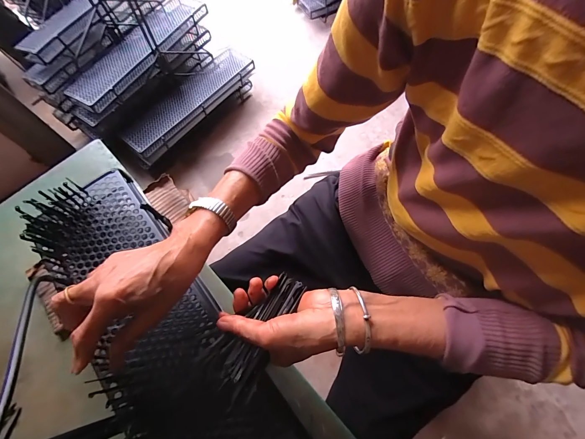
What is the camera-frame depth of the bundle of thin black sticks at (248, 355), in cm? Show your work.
Opposite edges: (295, 279), (228, 409)
Physical span across the line of sight: about 15.2 cm
Span in pixels = sqrt((295 - 228)^2 + (409 - 279)^2) = 146 px
Focal length: about 290 px
Distance from the camera = focal length * physical span / span in pixels = 290 * 15.2 / 146 = 30.2 cm
